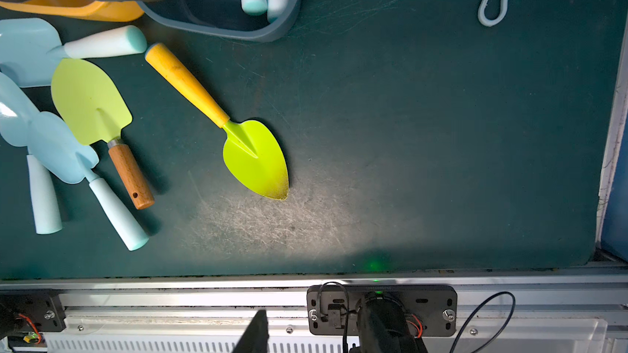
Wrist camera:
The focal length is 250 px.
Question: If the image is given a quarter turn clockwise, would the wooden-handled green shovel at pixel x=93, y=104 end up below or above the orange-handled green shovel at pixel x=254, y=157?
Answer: above

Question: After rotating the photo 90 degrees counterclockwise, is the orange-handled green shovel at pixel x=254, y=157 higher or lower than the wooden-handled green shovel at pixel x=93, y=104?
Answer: higher

